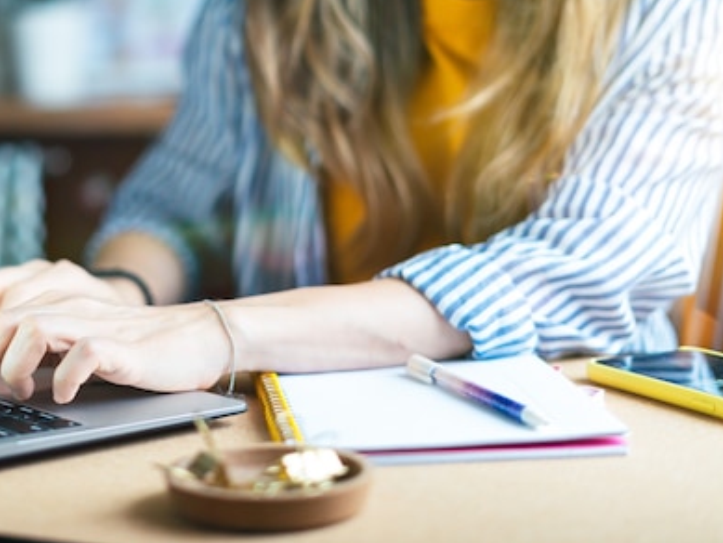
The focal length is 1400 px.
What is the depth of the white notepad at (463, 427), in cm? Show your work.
Edge pixels: (262, 418), (605, 404)
Actual size parallel to the image plane ≈ 20.6 cm
Apparent size = √((605 - 262)² + (418 - 404)²) = 343 px
Depth = focal length × actual size / apparent size = 1400 × 20.6 / 343 = 84.1 cm
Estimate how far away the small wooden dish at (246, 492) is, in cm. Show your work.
Edge pixels: (166, 487), (370, 487)
Actual size parallel to the image plane ≈ 9.7 cm
Apparent size = 370 - 166 = 204 px
Depth = focal length × actual size / apparent size = 1400 × 9.7 / 204 = 66.6 cm
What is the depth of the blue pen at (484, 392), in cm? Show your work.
Edge pixels: (407, 360), (548, 421)
Actual size parallel to the image plane ≈ 9.5 cm
Apparent size = √((548 - 407)² + (421 - 360)²) = 154 px
Depth = focal length × actual size / apparent size = 1400 × 9.5 / 154 = 86.4 cm
